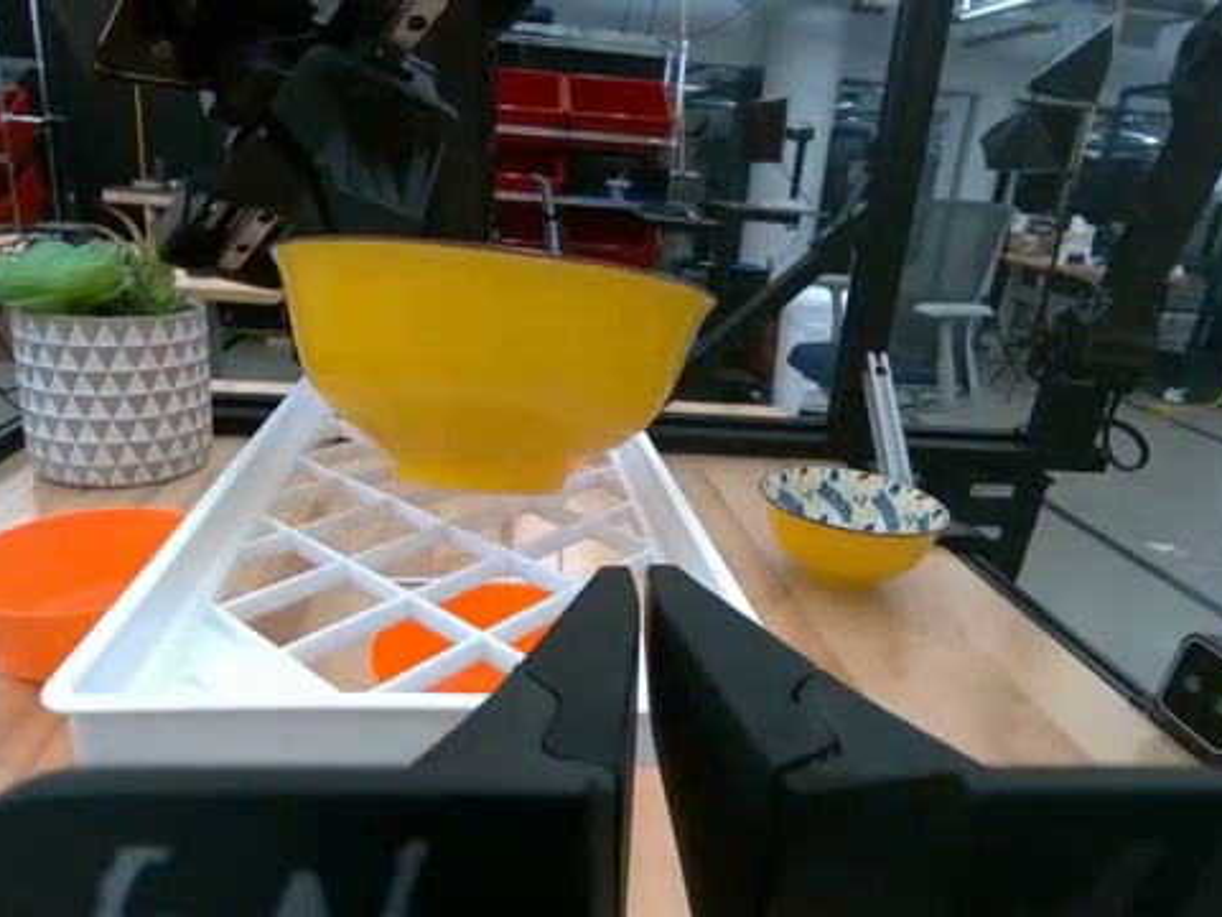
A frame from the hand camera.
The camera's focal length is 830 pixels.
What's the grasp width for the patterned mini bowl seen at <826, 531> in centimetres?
11.0
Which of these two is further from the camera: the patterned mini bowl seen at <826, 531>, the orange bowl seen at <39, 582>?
patterned mini bowl
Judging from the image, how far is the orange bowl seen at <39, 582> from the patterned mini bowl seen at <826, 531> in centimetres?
44.4
